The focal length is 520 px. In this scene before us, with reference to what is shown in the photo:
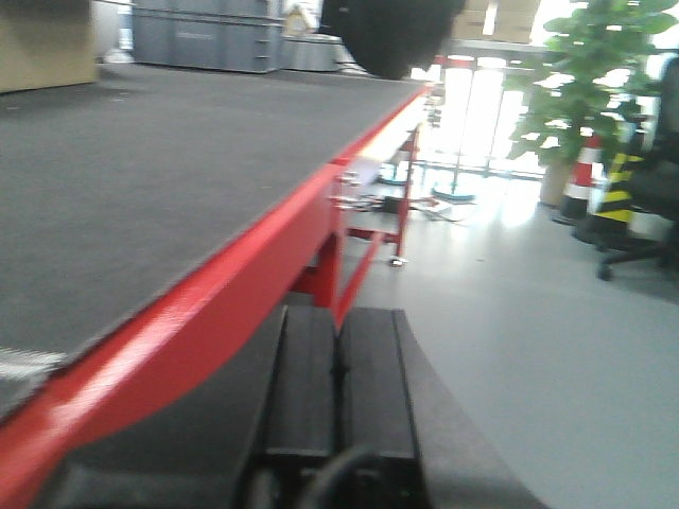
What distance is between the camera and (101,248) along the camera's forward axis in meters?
0.404

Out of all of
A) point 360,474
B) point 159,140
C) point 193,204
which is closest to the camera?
point 360,474

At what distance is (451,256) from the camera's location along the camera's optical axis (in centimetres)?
241.1

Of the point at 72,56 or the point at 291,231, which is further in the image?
the point at 72,56

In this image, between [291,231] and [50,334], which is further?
[291,231]

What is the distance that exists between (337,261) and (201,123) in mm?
447

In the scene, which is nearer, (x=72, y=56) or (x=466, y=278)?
(x=72, y=56)

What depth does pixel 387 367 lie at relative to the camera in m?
0.094

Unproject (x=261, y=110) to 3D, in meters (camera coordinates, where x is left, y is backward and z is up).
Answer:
(0.167, -1.306, 0.293)

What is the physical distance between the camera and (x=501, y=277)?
2.237 metres

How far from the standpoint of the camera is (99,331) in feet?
0.977

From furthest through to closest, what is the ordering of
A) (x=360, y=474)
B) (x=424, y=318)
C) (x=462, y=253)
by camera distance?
(x=462, y=253) > (x=424, y=318) > (x=360, y=474)

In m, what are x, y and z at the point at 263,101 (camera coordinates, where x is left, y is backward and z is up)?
(0.180, -1.455, 0.353)

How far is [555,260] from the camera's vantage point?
95.95 inches

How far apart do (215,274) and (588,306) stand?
1936 millimetres

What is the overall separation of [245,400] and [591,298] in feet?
7.553

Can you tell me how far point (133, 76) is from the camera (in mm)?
1819

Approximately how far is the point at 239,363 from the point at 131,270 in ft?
1.007

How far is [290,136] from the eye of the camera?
1.007m

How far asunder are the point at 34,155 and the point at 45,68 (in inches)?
36.72

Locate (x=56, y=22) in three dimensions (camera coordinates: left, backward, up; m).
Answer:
(0.697, -1.346, 0.526)

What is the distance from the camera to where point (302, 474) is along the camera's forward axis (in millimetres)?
74
